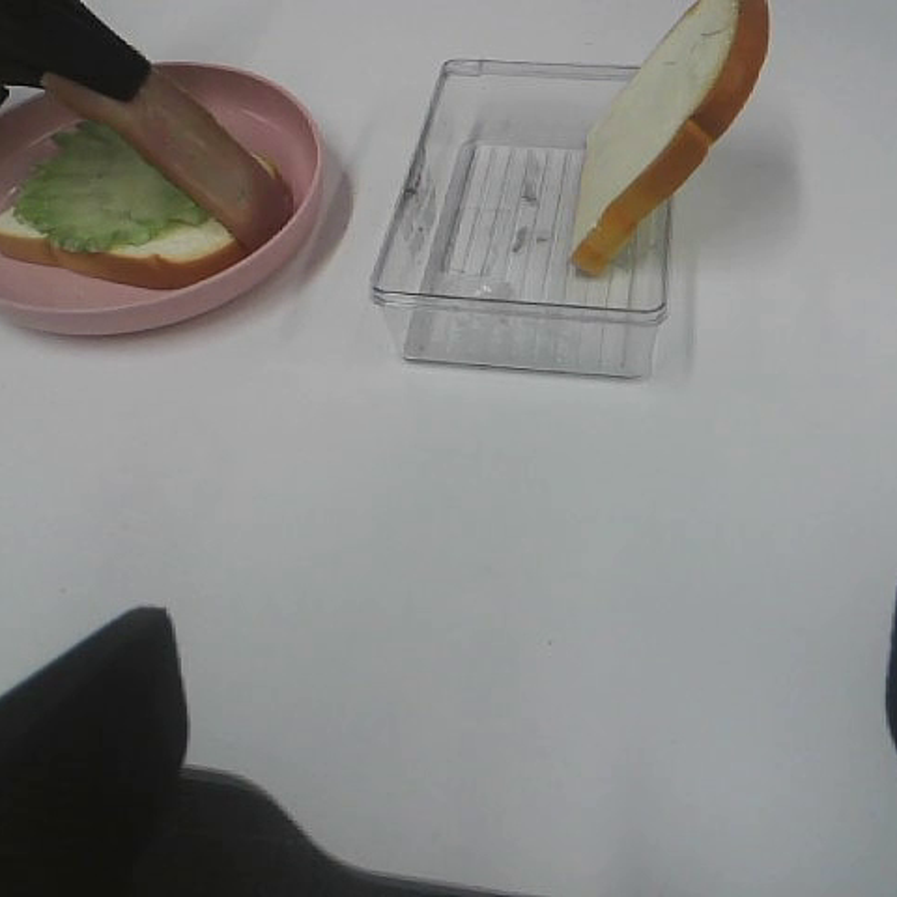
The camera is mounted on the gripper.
What direction, left or right, puts the gripper in line with the plate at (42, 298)? Left
Is the bread slice at (694, 85) within a radius of 70 centimeters around the gripper fingertips? Return a boolean. True
